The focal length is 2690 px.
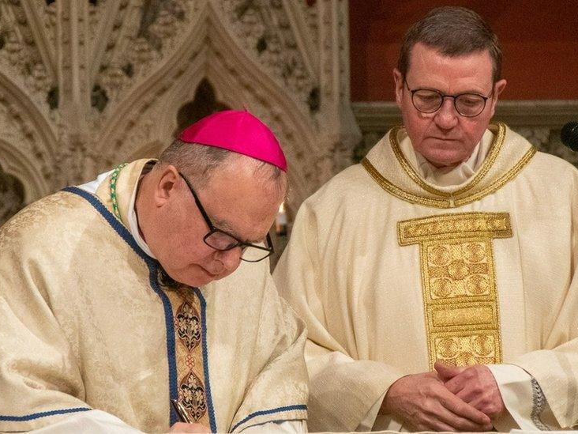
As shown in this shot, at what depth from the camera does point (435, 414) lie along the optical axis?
8.29 metres

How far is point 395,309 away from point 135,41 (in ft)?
11.1

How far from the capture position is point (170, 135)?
12276mm

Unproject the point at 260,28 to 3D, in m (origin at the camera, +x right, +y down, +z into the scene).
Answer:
(-0.13, -0.87, 12.36)

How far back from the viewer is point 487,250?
30.5 ft

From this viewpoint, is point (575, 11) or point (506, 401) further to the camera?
point (575, 11)

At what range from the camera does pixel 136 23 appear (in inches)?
482

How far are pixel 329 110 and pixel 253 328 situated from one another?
14.0ft

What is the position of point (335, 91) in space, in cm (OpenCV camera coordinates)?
(21, -57, 1226)

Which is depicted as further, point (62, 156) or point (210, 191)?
point (62, 156)

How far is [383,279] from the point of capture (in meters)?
9.27

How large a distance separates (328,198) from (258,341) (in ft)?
5.62

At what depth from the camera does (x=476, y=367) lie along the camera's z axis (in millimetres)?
8544

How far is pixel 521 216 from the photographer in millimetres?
9442

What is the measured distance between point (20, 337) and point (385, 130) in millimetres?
5848

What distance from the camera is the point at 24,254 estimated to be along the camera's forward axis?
729cm

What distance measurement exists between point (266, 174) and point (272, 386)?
0.83 m

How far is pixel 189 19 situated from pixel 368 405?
13.0 feet

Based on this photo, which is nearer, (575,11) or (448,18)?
(448,18)

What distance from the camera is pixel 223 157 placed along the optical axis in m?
7.28

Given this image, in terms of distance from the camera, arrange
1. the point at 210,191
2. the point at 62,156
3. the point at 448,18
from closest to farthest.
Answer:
the point at 210,191
the point at 448,18
the point at 62,156

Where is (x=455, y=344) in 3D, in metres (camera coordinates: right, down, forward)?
(0.56, 0.43, 9.12)

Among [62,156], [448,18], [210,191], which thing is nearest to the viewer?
[210,191]
